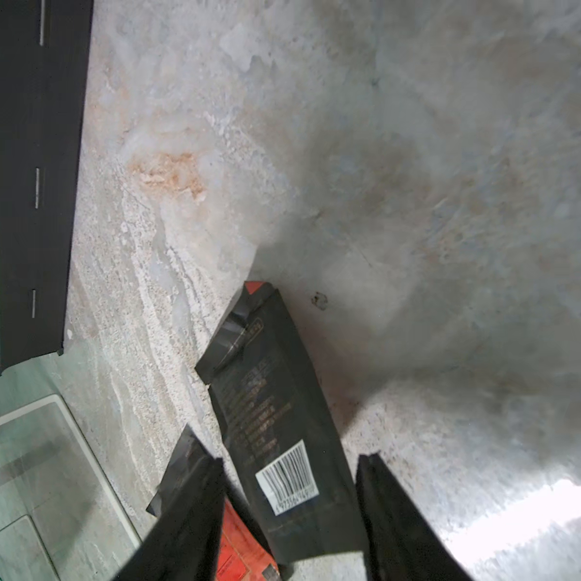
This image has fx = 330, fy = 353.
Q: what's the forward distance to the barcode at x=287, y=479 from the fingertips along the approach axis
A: 0.7 centimeters
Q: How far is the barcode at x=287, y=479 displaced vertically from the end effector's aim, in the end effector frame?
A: down: 1.3 centimeters
